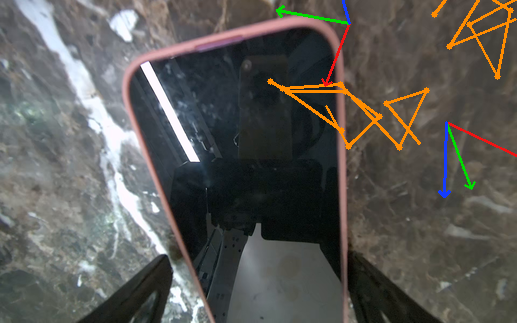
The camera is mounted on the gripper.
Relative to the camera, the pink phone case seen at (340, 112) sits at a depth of 72 mm.
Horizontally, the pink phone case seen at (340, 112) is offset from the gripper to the right.
